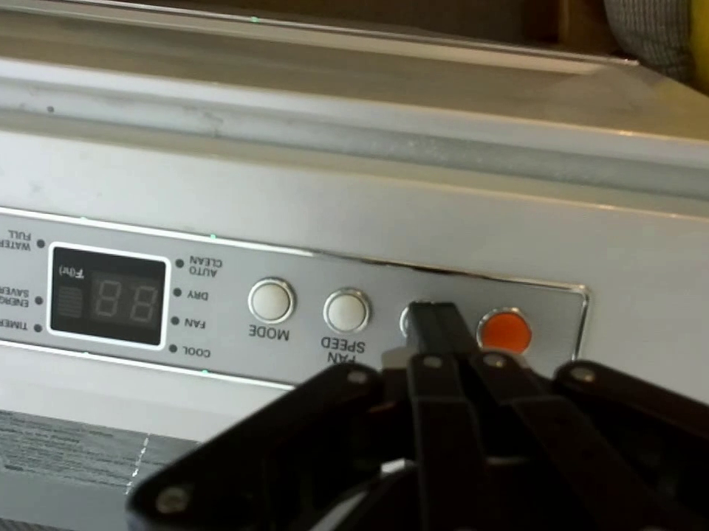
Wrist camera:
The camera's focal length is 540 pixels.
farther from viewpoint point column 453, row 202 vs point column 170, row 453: Point column 170, row 453.
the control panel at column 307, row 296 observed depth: 18 cm.
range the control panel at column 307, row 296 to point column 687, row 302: 12 cm.
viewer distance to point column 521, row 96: 21 cm.
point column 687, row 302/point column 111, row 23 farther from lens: Point column 111, row 23.
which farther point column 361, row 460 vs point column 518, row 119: Point column 518, row 119.
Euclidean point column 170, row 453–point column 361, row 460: 14 cm.
